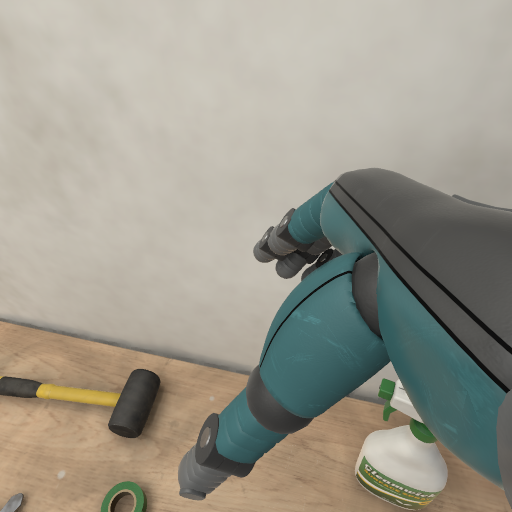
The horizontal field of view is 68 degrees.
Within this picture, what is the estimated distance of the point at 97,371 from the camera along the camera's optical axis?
730 mm

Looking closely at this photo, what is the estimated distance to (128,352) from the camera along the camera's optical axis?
75.7 centimetres

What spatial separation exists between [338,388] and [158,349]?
2.363ft

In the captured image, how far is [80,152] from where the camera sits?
1.481 ft

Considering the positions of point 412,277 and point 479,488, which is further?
point 479,488

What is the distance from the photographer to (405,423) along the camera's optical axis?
627mm

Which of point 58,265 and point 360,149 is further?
point 58,265

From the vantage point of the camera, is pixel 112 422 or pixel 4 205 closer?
pixel 4 205

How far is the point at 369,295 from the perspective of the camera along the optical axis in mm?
85

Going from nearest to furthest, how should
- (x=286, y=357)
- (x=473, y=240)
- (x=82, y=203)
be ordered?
(x=473, y=240) < (x=286, y=357) < (x=82, y=203)

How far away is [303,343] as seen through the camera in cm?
9.3

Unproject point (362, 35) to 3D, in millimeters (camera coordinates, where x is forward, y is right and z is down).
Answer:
(293, 83, -171)

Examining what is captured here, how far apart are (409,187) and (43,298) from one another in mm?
791

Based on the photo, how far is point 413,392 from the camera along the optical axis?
71mm

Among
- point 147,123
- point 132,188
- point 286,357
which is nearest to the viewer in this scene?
point 286,357

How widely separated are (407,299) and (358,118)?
0.30 m

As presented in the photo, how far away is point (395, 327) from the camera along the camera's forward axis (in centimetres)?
7.3

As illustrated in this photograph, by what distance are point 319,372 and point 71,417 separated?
717 mm

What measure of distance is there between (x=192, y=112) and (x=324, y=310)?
0.34 m

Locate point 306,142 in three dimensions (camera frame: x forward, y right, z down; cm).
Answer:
(36.7, 4.9, -11.0)

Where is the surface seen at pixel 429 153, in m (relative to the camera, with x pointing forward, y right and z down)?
(0.343, 0.158, -0.093)

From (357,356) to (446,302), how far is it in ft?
0.10

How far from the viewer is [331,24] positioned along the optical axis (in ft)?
0.96
